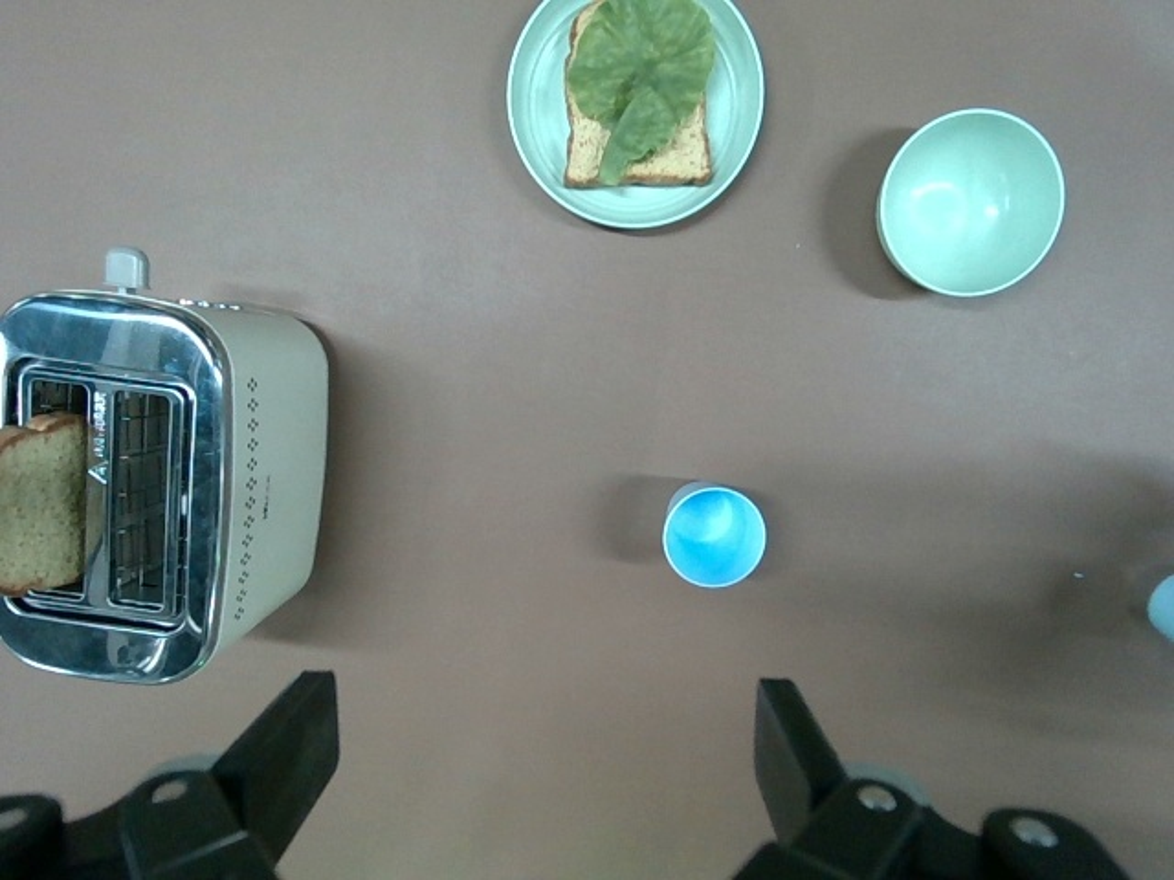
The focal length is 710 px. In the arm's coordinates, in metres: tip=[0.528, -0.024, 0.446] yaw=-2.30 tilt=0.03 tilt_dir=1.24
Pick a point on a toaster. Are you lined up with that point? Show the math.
Toaster: pixel (197, 395)
Where the gripper would land: (595, 468)
Error right in the image ≈ -0.240 m
Error up in the image ≈ 0.073 m
Image right, in the arm's axes = (cos(yaw), sin(yaw)) = (cos(-2.30), sin(-2.30)) = (-0.666, -0.746)
Image up, in the arm's axes = (-sin(yaw), cos(yaw)) = (0.746, -0.666)
Move = error right · image right + error up · image up = -0.240 · (-0.666, -0.746) + 0.073 · (0.746, -0.666) = (0.214, 0.130) m
New position = tip + move = (0.528, -0.024) + (0.214, 0.130) = (0.742, 0.106) m
Length of the move = √(0.214² + 0.130²) = 0.250 m
Lined up (within 0.02 m)? 0.250 ≥ 0.02, so no
